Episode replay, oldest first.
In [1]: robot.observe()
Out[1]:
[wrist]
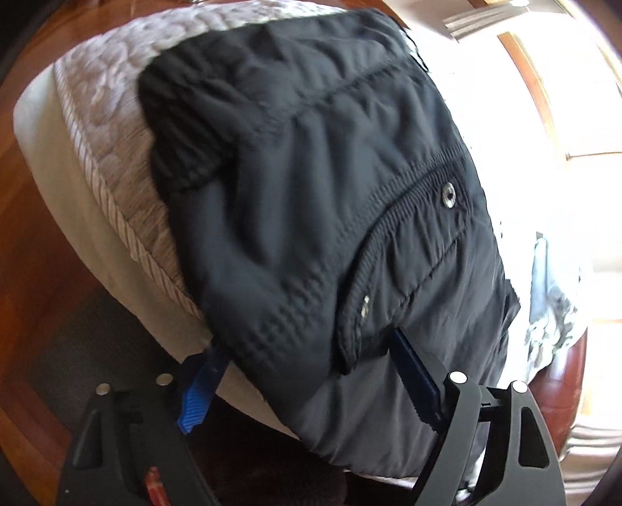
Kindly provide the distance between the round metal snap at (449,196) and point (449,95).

366 millimeters

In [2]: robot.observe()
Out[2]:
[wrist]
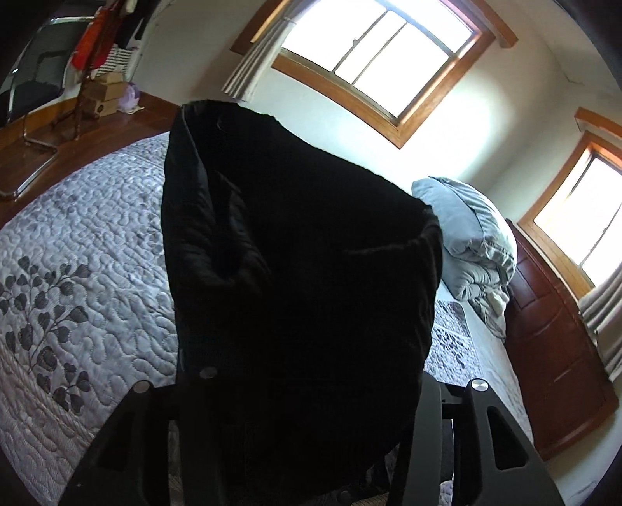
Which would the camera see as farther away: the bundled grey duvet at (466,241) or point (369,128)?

Point (369,128)

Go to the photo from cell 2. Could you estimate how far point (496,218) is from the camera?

972 millimeters

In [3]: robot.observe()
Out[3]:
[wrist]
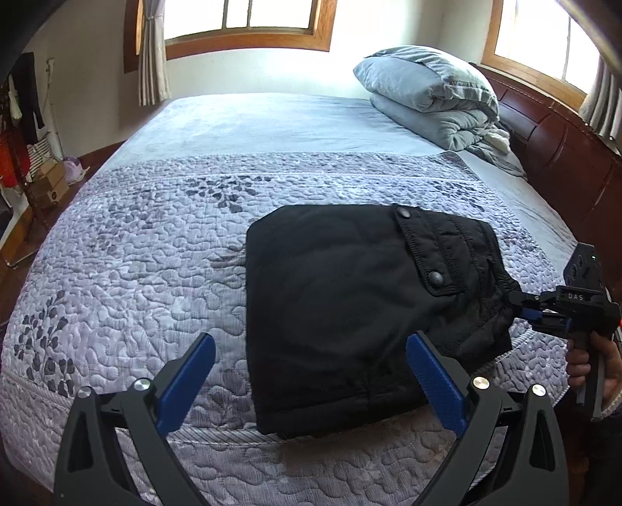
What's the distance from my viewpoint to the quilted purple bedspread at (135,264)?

289 millimeters

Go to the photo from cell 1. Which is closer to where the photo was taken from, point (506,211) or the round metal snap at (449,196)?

The round metal snap at (449,196)

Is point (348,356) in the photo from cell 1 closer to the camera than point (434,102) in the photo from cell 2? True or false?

True

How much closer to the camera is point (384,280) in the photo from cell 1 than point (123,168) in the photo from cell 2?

256 millimeters

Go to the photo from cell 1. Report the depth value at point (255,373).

76 millimeters

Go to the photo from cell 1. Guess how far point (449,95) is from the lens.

296 millimeters

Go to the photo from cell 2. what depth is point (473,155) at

1725 millimeters

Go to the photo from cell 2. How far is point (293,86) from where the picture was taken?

1485 millimeters

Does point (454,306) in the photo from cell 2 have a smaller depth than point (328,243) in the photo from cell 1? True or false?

False

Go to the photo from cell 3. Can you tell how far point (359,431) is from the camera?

198 millimeters

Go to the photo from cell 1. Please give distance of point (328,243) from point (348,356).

47 millimeters

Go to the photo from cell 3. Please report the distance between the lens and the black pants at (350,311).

198 millimeters

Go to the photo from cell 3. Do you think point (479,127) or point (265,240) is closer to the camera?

Point (265,240)

